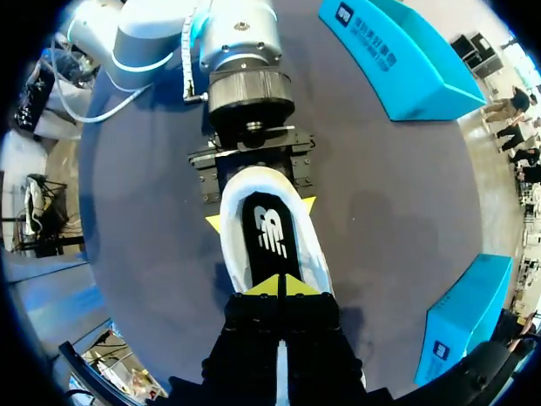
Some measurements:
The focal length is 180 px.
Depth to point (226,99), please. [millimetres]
111 millimetres
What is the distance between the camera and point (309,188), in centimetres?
19.5 centimetres
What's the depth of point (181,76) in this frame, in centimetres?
24.9 centimetres
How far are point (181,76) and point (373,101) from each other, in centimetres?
35.5 centimetres
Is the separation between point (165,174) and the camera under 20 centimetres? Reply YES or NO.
NO
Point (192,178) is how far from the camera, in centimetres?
23.8 centimetres
